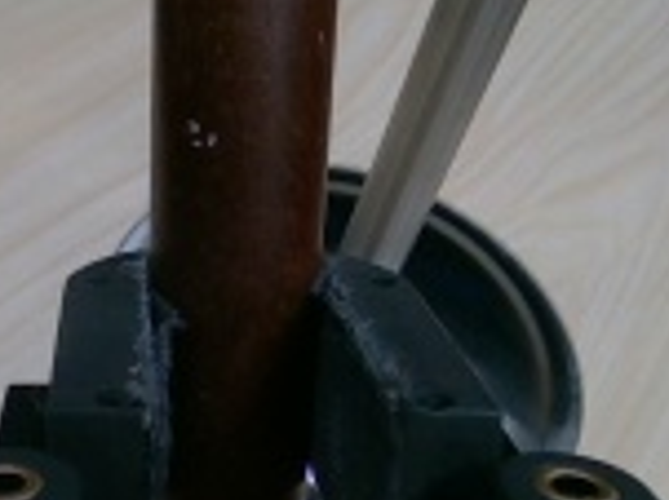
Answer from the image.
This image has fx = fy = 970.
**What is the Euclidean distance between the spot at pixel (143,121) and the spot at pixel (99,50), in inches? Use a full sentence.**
The actual distance between the spot at pixel (143,121) and the spot at pixel (99,50) is close to 1.7 inches.

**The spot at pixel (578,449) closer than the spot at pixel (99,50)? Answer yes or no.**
yes

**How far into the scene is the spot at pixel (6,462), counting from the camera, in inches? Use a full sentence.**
The estimated depth of the spot at pixel (6,462) from the camera is 2.7 inches.

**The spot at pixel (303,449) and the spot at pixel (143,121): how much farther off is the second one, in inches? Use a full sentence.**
Seen from the camera, the spot at pixel (143,121) lies further off than the spot at pixel (303,449) by about 9.8 inches.

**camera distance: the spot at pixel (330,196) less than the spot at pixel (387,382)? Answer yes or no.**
no

